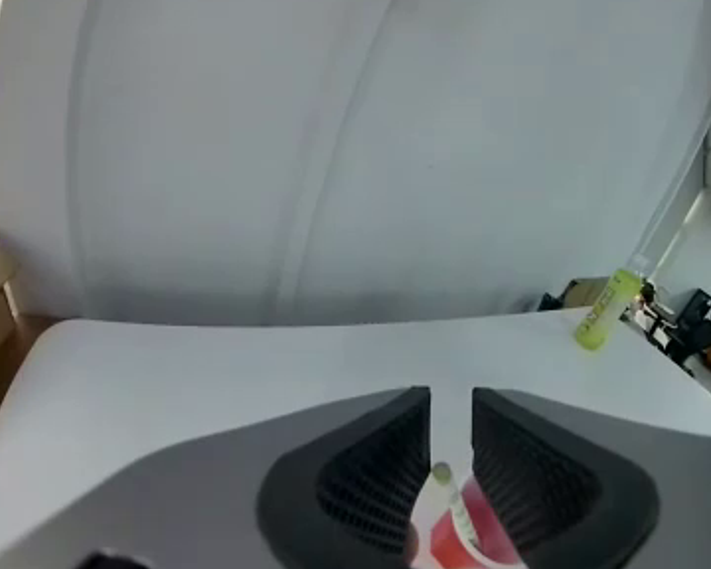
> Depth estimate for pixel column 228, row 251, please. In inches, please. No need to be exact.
Maybe 15 inches.
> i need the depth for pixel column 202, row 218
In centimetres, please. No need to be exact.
Approximately 35 centimetres.
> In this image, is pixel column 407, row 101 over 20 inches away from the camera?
Nope.
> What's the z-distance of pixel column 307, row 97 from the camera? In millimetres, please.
Pixel column 307, row 97 sits about 302 millimetres away.
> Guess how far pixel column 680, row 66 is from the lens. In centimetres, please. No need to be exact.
I'd estimate 45 centimetres.
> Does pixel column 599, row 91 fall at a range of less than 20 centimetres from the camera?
Nope.
